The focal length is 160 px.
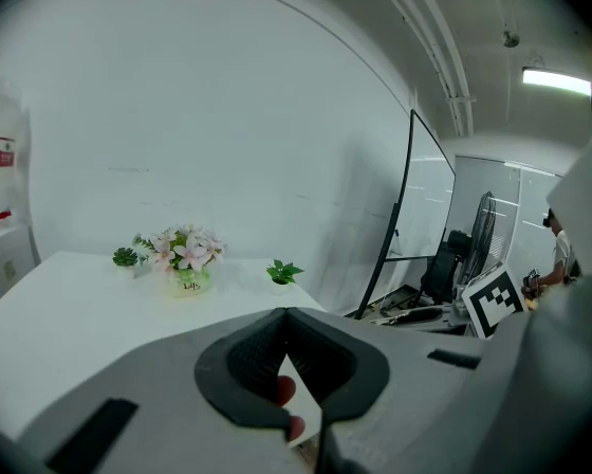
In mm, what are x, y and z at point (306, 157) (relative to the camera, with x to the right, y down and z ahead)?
(54, -398, 744)

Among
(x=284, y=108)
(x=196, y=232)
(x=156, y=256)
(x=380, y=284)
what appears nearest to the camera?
(x=156, y=256)

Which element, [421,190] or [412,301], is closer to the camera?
[421,190]

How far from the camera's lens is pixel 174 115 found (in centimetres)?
38.9

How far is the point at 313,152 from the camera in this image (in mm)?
760

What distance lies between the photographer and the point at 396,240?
839mm

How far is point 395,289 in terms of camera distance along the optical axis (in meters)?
2.344

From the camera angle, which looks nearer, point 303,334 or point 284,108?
point 303,334

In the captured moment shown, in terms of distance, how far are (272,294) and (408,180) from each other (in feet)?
3.054

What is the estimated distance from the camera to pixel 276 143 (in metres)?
0.641

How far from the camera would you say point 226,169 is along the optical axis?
1.845 feet

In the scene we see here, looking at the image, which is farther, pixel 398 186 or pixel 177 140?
pixel 398 186

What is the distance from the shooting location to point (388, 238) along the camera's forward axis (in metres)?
0.832

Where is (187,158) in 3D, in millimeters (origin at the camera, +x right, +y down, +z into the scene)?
(-392, -288, 468)

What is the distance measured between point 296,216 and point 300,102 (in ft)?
1.904

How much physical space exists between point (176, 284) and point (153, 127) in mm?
542

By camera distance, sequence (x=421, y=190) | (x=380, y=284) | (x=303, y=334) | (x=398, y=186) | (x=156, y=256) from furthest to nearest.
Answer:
(x=380, y=284), (x=398, y=186), (x=421, y=190), (x=156, y=256), (x=303, y=334)

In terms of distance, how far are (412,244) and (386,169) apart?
637 millimetres

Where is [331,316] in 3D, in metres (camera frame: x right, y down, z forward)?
(0.023, 0.051, 0.096)

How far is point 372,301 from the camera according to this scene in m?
1.872

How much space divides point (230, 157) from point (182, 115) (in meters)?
0.246

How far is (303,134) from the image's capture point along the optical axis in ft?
2.300

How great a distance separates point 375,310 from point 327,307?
3.204 ft
